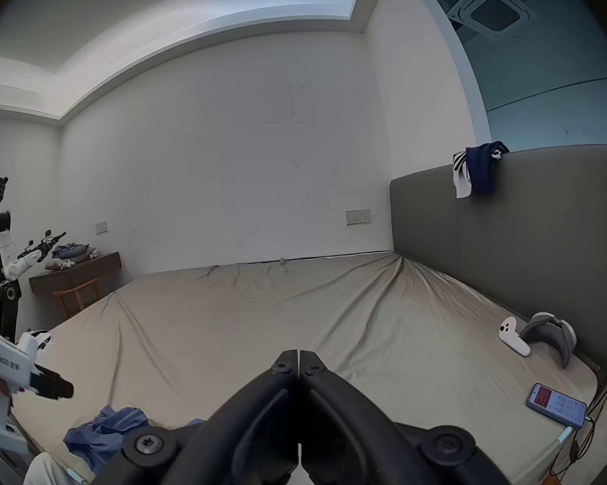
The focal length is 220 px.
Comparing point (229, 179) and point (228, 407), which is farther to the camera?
point (229, 179)

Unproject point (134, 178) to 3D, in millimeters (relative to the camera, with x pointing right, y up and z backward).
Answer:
(-1351, 551, -1373)

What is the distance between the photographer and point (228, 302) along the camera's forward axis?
0.86 m

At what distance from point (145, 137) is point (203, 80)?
641 millimetres

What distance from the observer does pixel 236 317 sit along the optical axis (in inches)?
28.24

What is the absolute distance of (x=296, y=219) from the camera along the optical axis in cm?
149.1

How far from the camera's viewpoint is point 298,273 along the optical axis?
115.7cm

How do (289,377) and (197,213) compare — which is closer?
(289,377)

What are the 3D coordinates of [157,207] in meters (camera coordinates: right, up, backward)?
(-1.117, 0.291, -1.425)

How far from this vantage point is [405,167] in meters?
1.26

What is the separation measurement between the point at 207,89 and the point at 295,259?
1475mm

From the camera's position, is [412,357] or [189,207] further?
[189,207]

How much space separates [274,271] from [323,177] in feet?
2.34

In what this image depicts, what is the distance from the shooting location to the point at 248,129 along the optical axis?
1376 millimetres

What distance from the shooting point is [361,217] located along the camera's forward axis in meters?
1.50

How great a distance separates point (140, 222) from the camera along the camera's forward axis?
56.43 inches

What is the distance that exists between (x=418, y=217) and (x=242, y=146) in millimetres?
1206
